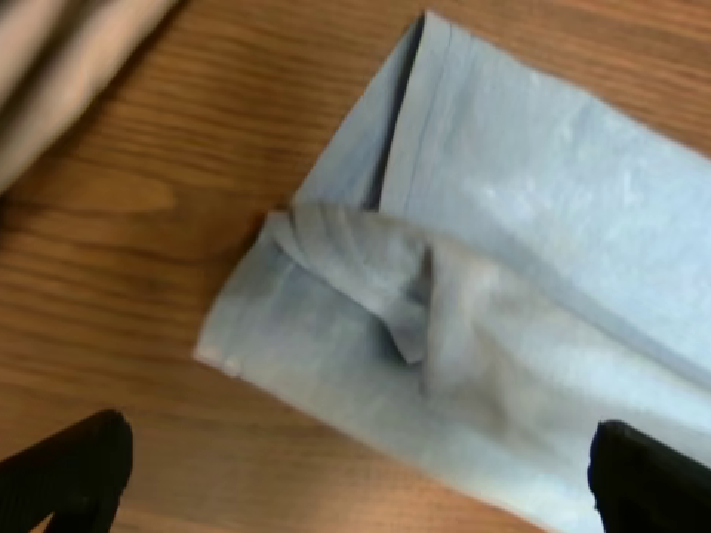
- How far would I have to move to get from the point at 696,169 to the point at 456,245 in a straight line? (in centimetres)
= 9.1
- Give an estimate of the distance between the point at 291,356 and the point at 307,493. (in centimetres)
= 5.5
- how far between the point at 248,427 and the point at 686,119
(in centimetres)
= 19.4
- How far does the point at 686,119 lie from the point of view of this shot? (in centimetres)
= 16.7
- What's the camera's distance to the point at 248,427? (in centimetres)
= 17.9
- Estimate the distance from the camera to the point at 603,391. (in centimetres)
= 18.0
